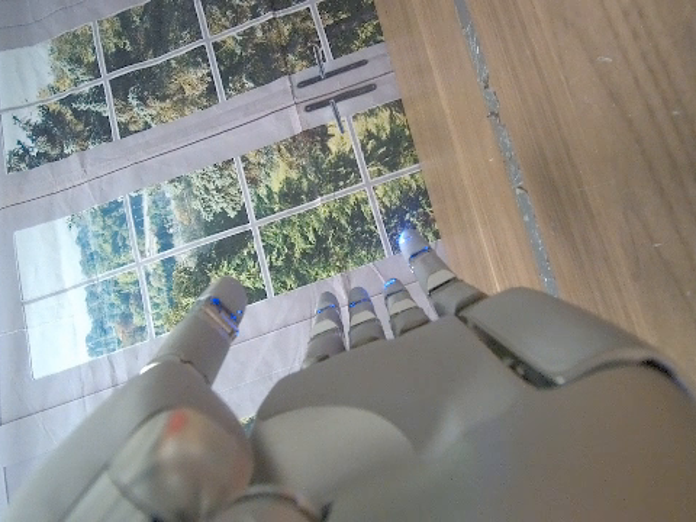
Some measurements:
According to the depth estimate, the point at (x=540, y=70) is 0.20 m from the camera.
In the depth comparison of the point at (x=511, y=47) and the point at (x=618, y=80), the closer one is the point at (x=618, y=80).
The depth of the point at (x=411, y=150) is 0.54 m.
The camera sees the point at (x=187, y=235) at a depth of 0.54 m.
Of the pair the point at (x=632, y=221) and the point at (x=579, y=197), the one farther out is the point at (x=579, y=197).
